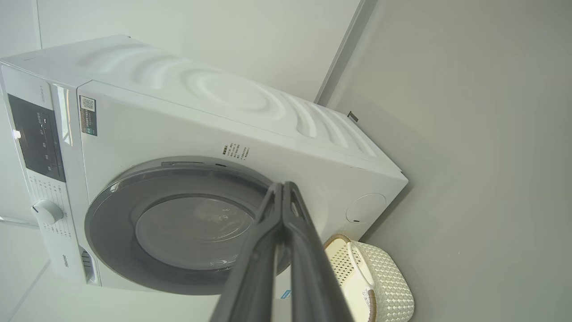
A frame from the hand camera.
The point at (41, 214) appears at a camera distance of thirty-six centimetres.
Measured from the camera, the point at (378, 273) is forty centimetres away.
Along the camera's viewing axis, the point at (388, 287) is thirty-nine centimetres out.
